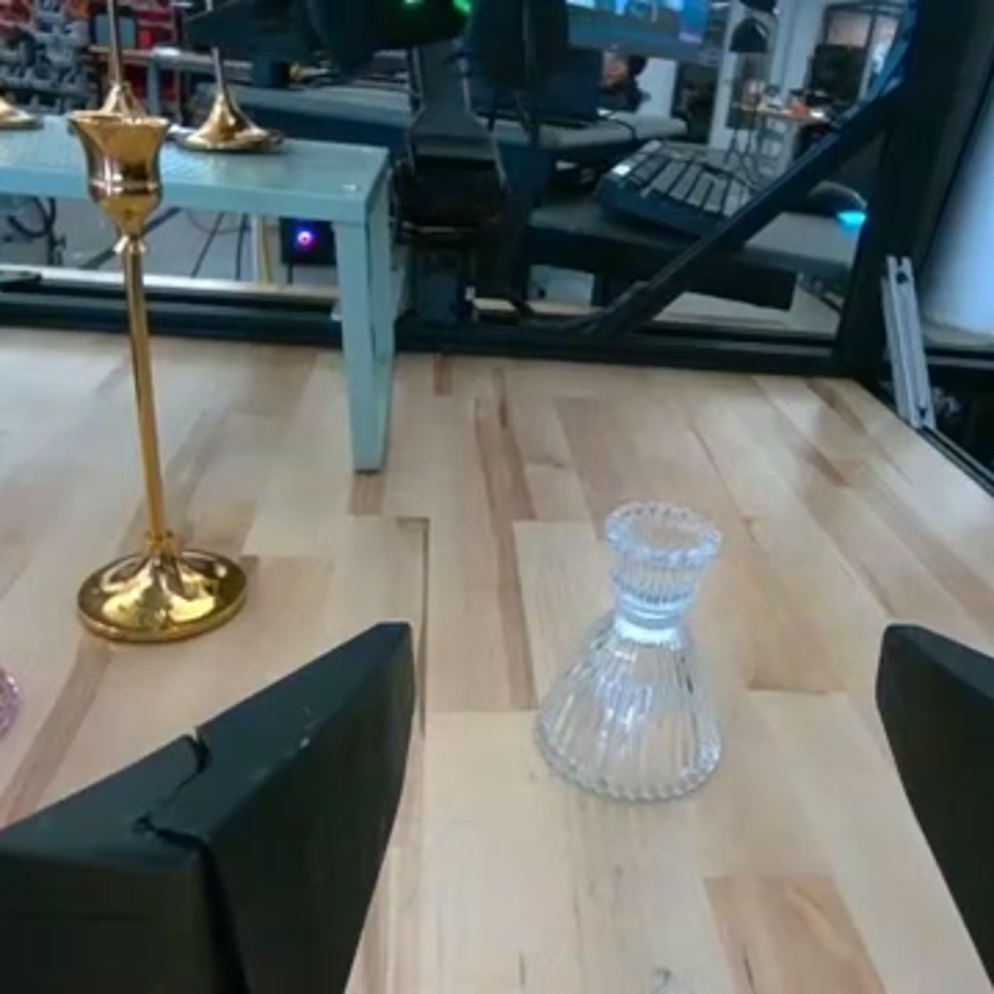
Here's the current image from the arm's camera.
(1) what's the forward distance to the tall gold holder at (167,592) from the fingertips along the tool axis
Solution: Roughly 22.7cm.
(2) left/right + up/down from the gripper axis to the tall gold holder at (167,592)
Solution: Left by 17.3cm, down by 10.0cm.
